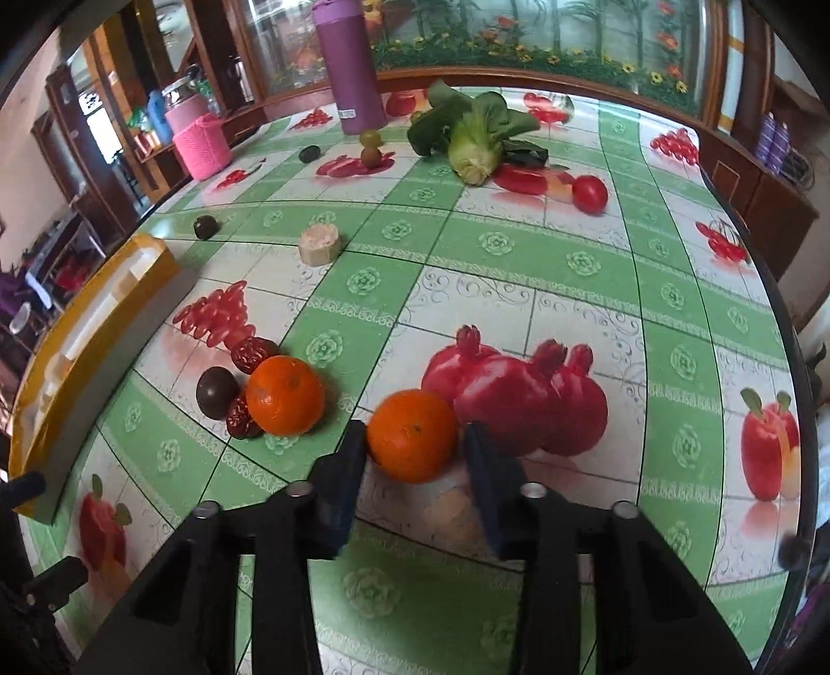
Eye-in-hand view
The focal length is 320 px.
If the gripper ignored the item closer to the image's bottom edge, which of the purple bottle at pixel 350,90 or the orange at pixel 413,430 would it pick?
the purple bottle
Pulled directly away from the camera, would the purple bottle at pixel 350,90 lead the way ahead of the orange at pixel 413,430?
yes
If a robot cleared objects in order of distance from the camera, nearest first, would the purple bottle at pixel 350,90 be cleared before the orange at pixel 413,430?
no
